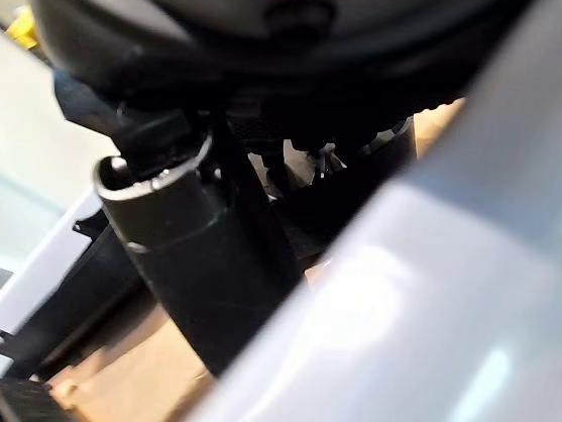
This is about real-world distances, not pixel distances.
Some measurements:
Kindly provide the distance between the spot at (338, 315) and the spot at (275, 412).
2.5 centimetres

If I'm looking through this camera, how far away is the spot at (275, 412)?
6.6 centimetres

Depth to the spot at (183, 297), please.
6.8 centimetres

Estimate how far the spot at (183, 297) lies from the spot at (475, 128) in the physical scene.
7.3 centimetres

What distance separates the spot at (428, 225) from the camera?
6.4 centimetres

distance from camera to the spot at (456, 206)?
6.2 centimetres

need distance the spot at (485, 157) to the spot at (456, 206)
1.2 centimetres

